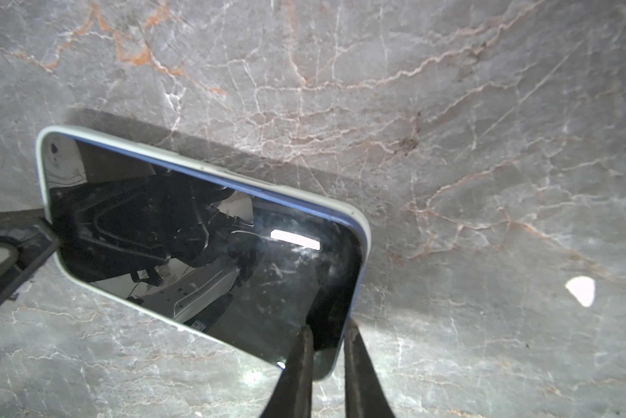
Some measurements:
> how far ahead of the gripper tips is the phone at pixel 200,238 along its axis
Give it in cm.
2.3
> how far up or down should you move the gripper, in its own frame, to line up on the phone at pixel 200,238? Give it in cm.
up by 2.9
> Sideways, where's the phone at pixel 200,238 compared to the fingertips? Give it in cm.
left by 5.3
